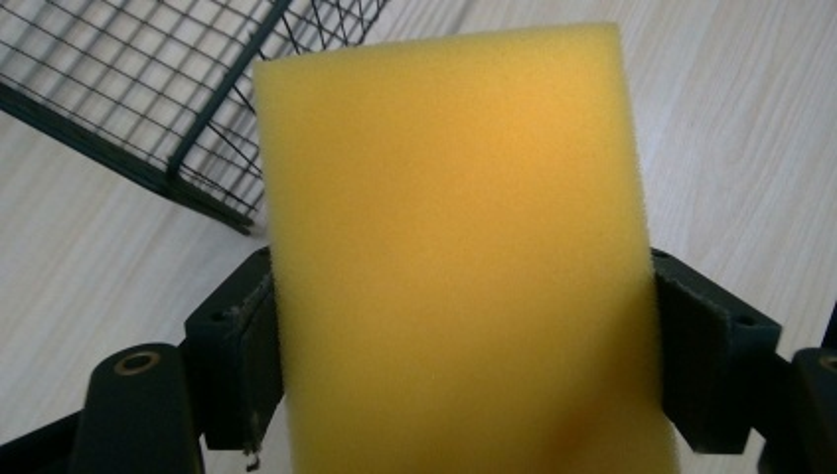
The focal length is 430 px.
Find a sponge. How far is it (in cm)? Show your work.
Pixel: (460, 237)
Opposite edges: (278, 282), (649, 245)
Apparent size = √((649 - 278)² + (282 - 245)²) = 373 px
Real size ≈ 6.8 cm
Distance from the camera = focal length × real size / apparent size = 430 × 6.8 / 373 = 7.8 cm
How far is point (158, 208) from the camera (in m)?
0.187
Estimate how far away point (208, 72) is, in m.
0.194
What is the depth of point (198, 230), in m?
0.187
